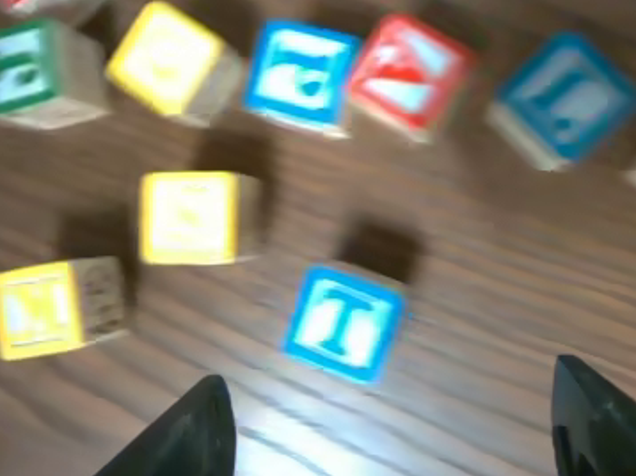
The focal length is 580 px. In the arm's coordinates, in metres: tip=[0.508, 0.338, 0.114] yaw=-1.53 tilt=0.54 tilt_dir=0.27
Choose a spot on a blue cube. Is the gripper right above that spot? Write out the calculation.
Blue cube: at (350, 302)
Where the gripper would land: (418, 330)
Error right in the image ≈ -0.020 m
Error up in the image ≈ 0.012 m
Image right, in the arm's axes = (cos(yaw), sin(yaw)) = (cos(-1.53), sin(-1.53)) = (0.041, -0.999)
Image up, in the arm's axes = (-sin(yaw), cos(yaw)) = (0.999, 0.041)
Move = error right · image right + error up · image up = -0.020 · (0.041, -0.999) + 0.012 · (0.999, 0.041) = (0.011, 0.020) m
Target = tip + move = (0.508, 0.338) + (0.011, 0.020) = (0.519, 0.358) m
Distance to move = √(0.011² + 0.020²) = 0.023 m
Lined up (within 0.02 m)? 0.023 ≥ 0.02, so no
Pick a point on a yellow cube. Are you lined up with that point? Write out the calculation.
Yellow cube: at (196, 205)
Where the gripper would land: (418, 330)
Error right in the image ≈ -0.071 m
Error up in the image ≈ 0.043 m
Image right, in the arm's axes = (cos(yaw), sin(yaw)) = (cos(-1.53), sin(-1.53)) = (0.041, -0.999)
Image up, in the arm's axes = (-sin(yaw), cos(yaw)) = (0.999, 0.041)
Move = error right · image right + error up · image up = -0.071 · (0.041, -0.999) + 0.043 · (0.999, 0.041) = (0.040, 0.073) m
Target = tip + move = (0.508, 0.338) + (0.040, 0.073) = (0.548, 0.411) m
Distance to move = √(0.040² + 0.073²) = 0.083 m
Lined up (within 0.02 m)? 0.083 ≥ 0.02, so no
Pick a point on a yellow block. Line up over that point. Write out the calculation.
Yellow block: at (169, 52)
Where the gripper would land: (418, 330)
Error right in the image ≈ -0.081 m
Error up in the image ≈ 0.094 m
Image right, in the arm's axes = (cos(yaw), sin(yaw)) = (cos(-1.53), sin(-1.53)) = (0.041, -0.999)
Image up, in the arm's axes = (-sin(yaw), cos(yaw)) = (0.999, 0.041)
Move = error right · image right + error up · image up = -0.081 · (0.041, -0.999) + 0.094 · (0.999, 0.041) = (0.091, 0.085) m
Target = tip + move = (0.508, 0.338) + (0.091, 0.085) = (0.599, 0.423) m
Distance to move = √(0.091² + 0.085²) = 0.125 m
Already lined up (within 0.02 m)? 0.125 ≥ 0.02, so no
